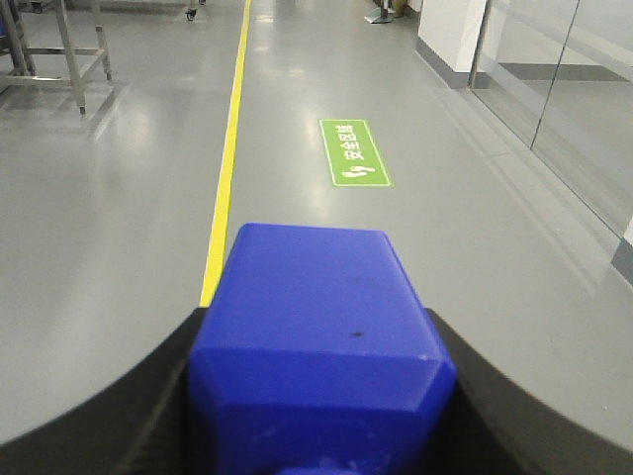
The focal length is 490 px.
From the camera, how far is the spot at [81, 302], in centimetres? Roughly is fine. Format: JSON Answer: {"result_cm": 150}
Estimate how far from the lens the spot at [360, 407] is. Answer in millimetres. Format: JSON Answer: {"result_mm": 83}
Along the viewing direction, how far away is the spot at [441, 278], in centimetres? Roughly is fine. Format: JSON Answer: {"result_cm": 169}
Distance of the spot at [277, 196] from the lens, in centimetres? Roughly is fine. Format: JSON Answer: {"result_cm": 208}
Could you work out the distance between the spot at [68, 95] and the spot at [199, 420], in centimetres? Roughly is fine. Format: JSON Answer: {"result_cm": 322}
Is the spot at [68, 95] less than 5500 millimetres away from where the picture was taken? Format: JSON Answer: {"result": true}
